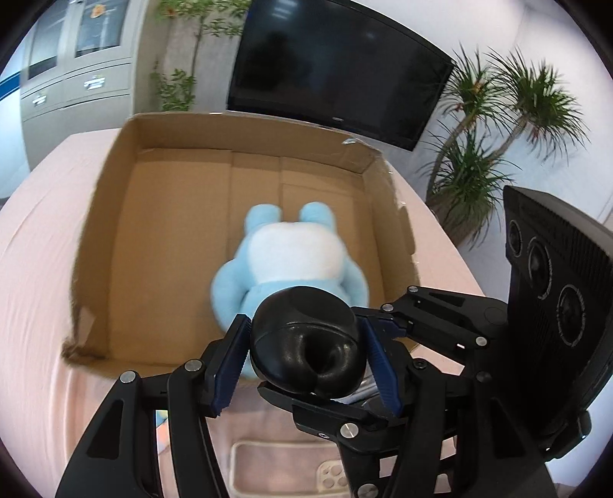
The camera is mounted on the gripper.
What distance is the surface at (205,123) from the camera at? In mm, please.
The surface at (205,123) sits about 288 mm away.

depth of the blue plush toy
In mm, please. (Use "null" if it's out of view.)
Around 232 mm.

